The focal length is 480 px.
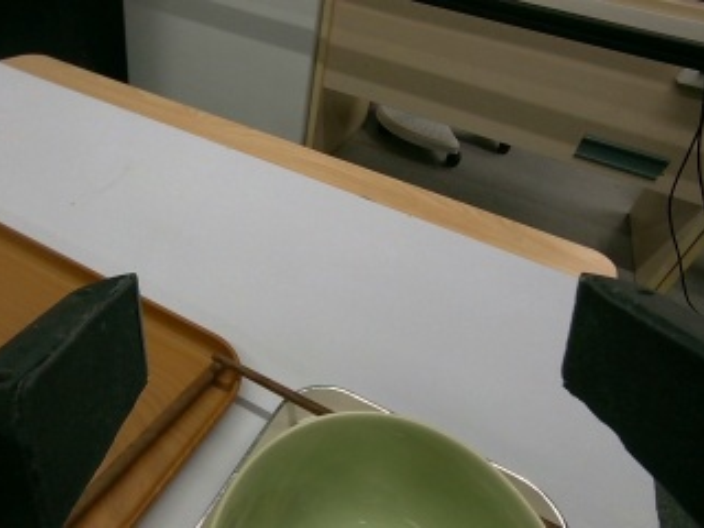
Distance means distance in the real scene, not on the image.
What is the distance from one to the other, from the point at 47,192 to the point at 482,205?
154.2 centimetres

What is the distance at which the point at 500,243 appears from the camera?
1.563 ft

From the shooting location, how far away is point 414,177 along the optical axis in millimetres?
1812

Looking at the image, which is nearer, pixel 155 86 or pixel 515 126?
pixel 515 126

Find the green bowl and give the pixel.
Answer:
(377, 480)

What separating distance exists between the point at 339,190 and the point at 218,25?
1.31 meters

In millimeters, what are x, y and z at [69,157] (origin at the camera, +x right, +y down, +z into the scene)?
(-262, -99, 421)

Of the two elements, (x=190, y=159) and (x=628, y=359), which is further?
(x=190, y=159)

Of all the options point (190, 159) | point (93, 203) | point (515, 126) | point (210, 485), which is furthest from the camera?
point (515, 126)

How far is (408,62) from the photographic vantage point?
4.545ft

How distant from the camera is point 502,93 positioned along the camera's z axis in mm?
1334

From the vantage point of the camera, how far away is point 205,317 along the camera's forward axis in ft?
0.99

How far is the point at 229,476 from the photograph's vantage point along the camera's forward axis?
0.23 m

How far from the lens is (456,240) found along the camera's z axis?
1.400ft

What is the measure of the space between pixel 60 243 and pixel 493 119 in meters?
1.28

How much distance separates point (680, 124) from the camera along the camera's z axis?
1214 mm

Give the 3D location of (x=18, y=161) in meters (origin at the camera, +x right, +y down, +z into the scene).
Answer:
(-0.297, -0.091, 0.400)

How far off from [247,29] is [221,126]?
108.5 centimetres
